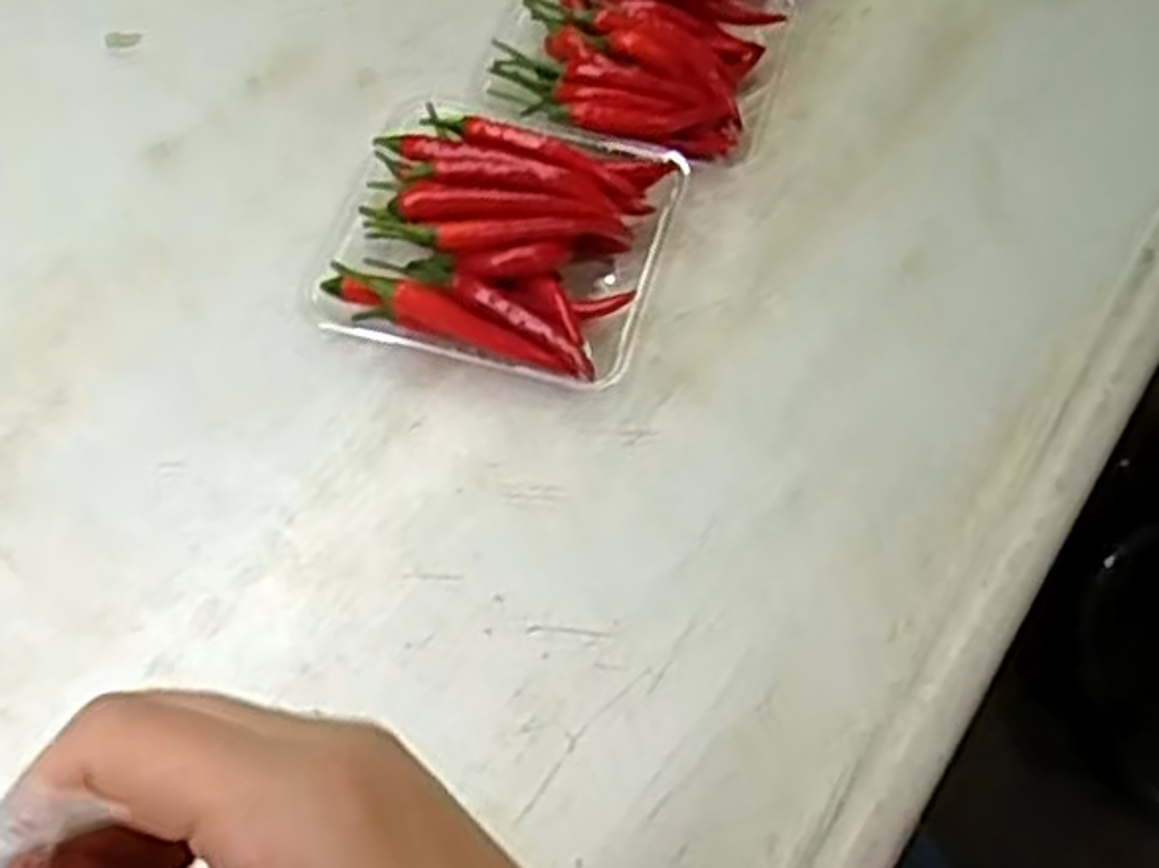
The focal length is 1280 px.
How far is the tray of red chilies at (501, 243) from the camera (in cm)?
49.6
